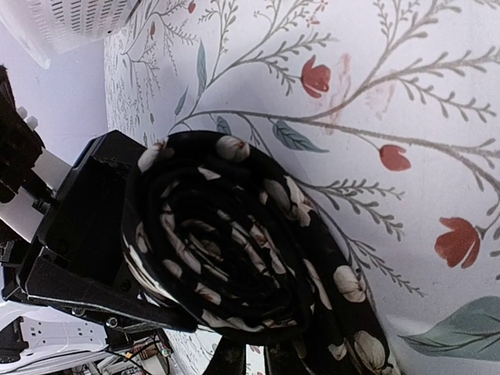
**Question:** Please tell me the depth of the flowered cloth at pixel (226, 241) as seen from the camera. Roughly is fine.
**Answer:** Relative to the camera, the flowered cloth sits at a depth of 3 inches.

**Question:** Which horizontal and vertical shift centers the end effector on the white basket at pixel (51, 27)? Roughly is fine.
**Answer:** Relative to where the gripper currently aims, the white basket lies 6 inches to the left and 6 inches up.

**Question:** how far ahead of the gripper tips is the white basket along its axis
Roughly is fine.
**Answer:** In the gripper's forward direction, the gap from the tips to the white basket measures 5 inches.

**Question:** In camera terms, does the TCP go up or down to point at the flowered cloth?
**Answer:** Judging by the wrist camera, the tool tip reaches alignment with the flowered cloth by moving up.

